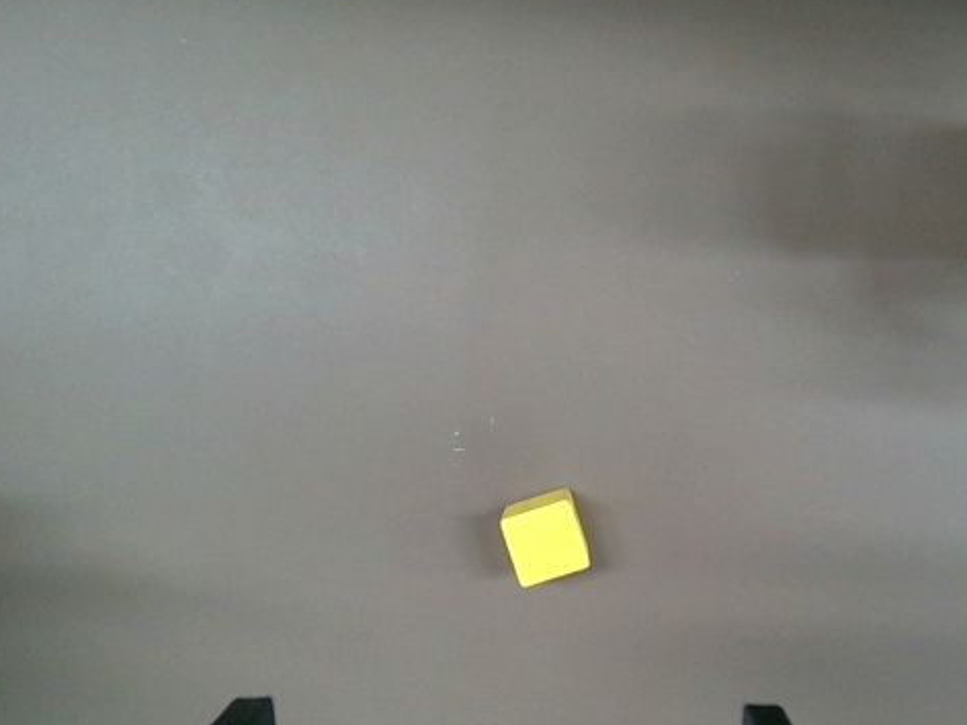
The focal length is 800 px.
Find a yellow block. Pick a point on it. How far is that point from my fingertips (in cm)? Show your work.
Where the fingertips would meet: at (516, 723), depth ≈ 16.4 cm
Yellow block: at (543, 525), depth ≈ 53.1 cm
Forward = object depth - fingertip depth = 53.1 - 16.4 = 36.7 cm
Right of the fingertips ≈ -0.6 cm
Down from the fingertips ≈ 0.0 cm
Straight-line distance = √(forward² + right² + down²) = √(36.7² + (-0.6)² + 0.0²) = 36.7 cm
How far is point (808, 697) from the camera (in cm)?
59.9
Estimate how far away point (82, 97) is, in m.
0.546
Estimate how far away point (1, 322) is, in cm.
56.4
